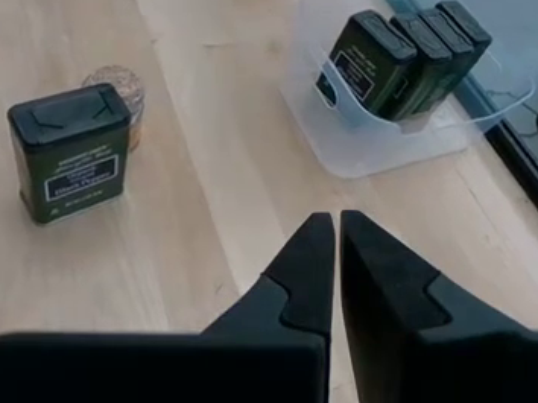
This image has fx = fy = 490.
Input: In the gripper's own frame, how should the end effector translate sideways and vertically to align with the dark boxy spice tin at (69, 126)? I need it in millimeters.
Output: left 126 and down 26
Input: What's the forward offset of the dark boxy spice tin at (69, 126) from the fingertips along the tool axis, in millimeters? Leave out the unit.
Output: 149
